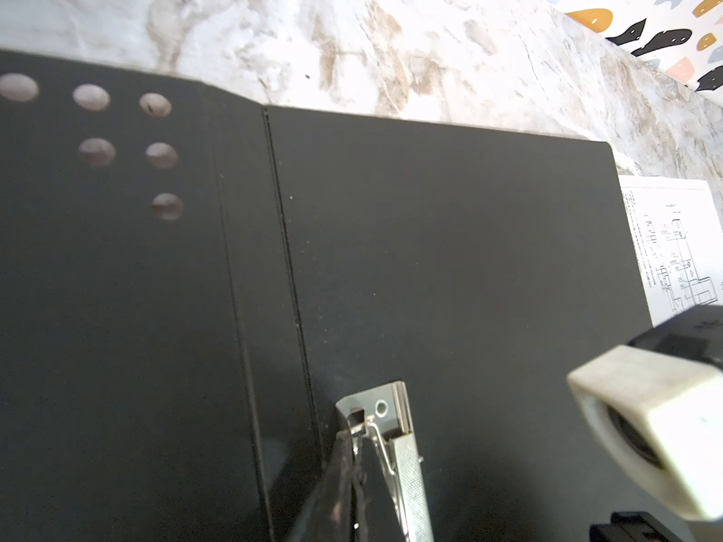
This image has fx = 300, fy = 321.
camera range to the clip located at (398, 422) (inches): 4.2
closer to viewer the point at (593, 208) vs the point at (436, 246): point at (436, 246)
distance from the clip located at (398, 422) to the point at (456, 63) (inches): 6.9
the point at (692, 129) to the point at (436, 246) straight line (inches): 15.4
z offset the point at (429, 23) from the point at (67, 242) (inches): 3.7
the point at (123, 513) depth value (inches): 2.8
